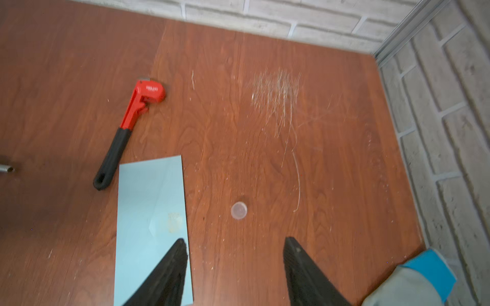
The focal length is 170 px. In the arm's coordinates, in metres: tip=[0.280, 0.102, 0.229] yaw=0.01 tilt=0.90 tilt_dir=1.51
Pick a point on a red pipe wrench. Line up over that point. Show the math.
Red pipe wrench: pixel (138, 106)
Going straight down, the gripper lands at: (222, 237)
Gap right in the image ≈ -0.172 m
Gap up in the image ≈ 0.225 m
Image right, in the arm's axes = (cos(yaw), sin(yaw)) = (cos(0.01), sin(0.01)) = (1.000, 0.010)
Image up, in the arm's axes = (-sin(yaw), cos(yaw)) = (-0.010, 1.000)
Move = gap right × image right + gap up × image up = -0.172 × (1.000, 0.010) + 0.225 × (-0.010, 1.000) = (-0.174, 0.223) m
Goal = tip + move = (0.280, 0.102) + (-0.174, 0.223) = (0.106, 0.325) m
Distance to move = √((-0.174)² + 0.223²) = 0.283 m
Lined up before moving (within 0.02 m)? 0.283 ≥ 0.02, so no
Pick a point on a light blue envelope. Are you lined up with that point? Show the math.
Light blue envelope: pixel (148, 201)
Going straight down, the gripper lands at: (222, 237)
Gap right in the image ≈ -0.128 m
Gap up in the image ≈ 0.054 m
Image right, in the arm's axes = (cos(yaw), sin(yaw)) = (cos(0.01), sin(0.01)) = (1.000, 0.010)
Image up, in the arm's axes = (-sin(yaw), cos(yaw)) = (-0.010, 1.000)
Move = gap right × image right + gap up × image up = -0.128 × (1.000, 0.010) + 0.054 × (-0.010, 1.000) = (-0.129, 0.053) m
Goal = tip + move = (0.280, 0.102) + (-0.129, 0.053) = (0.151, 0.155) m
Distance to move = √((-0.129)² + 0.053²) = 0.139 m
Lined up (within 0.02 m)? 0.139 ≥ 0.02, so no
